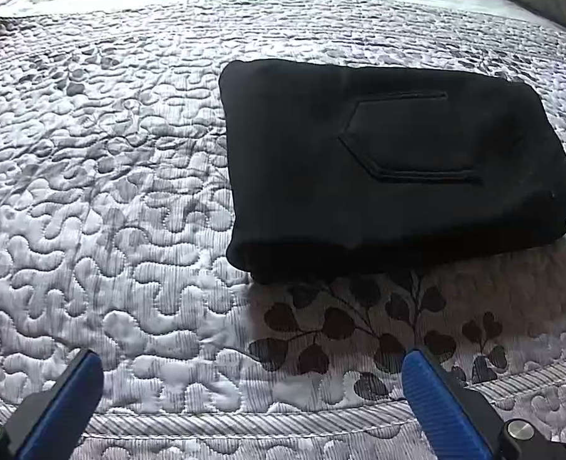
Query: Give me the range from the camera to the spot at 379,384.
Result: 240 millimetres
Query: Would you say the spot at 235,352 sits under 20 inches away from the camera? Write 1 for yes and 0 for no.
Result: 1
